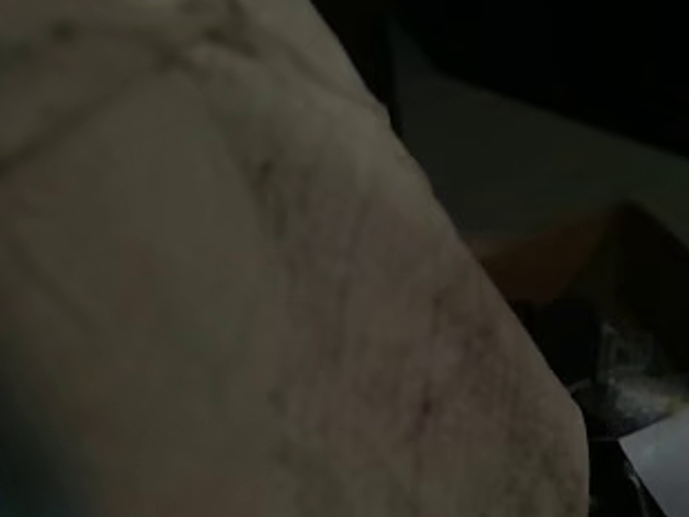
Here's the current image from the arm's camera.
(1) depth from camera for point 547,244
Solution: 89.2cm
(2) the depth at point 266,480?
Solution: 6.1cm
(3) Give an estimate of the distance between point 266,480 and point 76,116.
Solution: 2.6cm
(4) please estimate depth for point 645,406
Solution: 78.4cm
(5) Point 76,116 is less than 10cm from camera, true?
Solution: yes
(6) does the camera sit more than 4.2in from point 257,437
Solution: no
